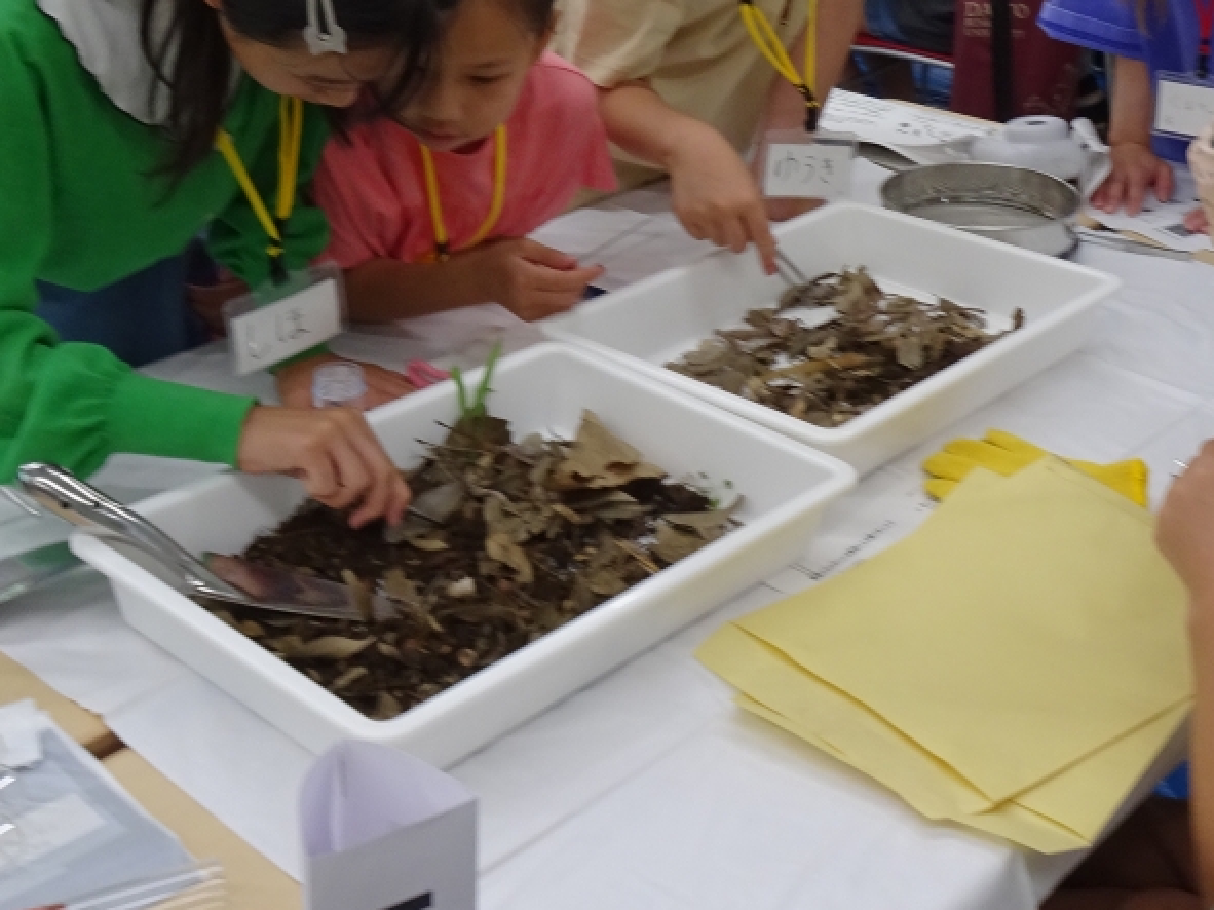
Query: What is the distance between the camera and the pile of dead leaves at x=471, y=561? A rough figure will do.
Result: 138 centimetres.
